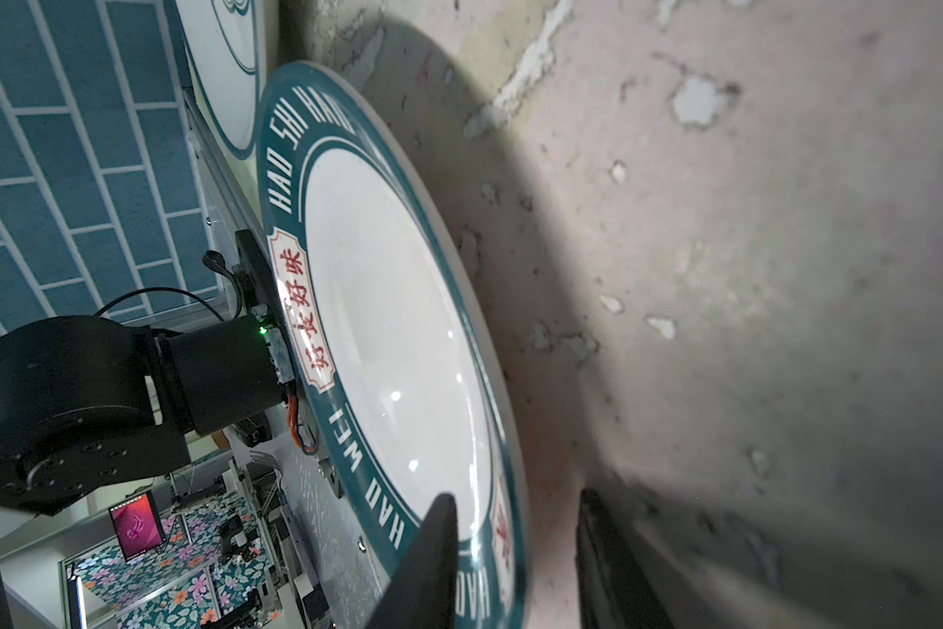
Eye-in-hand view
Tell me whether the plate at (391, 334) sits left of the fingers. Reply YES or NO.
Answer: YES.
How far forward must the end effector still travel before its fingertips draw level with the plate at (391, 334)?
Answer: Approx. 0.064 metres.
